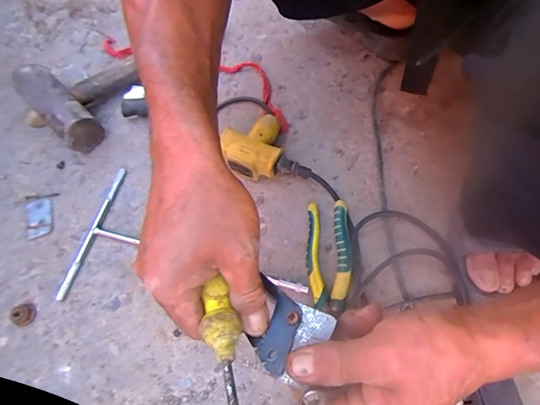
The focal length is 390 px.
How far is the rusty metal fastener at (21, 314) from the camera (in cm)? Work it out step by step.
Edge pixels: (8, 314), (36, 314)
Physical size: about 3.3 cm
Apparent size = 36 - 8 = 28 px
Distance from the camera = focal length * physical size / apparent size = 390 * 3.3 / 28 = 46.0 cm
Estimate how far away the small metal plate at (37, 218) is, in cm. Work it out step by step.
Edge pixels: (39, 198), (39, 237)
Physical size: about 5.1 cm
Apparent size = 237 - 198 = 39 px
Distance from the camera = focal length * physical size / apparent size = 390 * 5.1 / 39 = 51.0 cm
